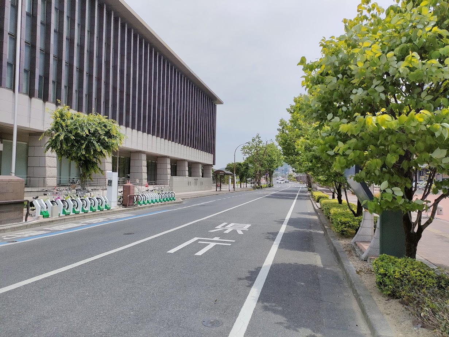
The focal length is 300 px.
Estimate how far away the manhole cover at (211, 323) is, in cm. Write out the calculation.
Endpoints: (202, 323), (221, 323)
True size ≈ 23.7 cm
Size in pixels = 221 - 202 = 19 px
Depth = focal length × true size / size in pixels = 300 × 23.7 / 19 = 374.2 cm
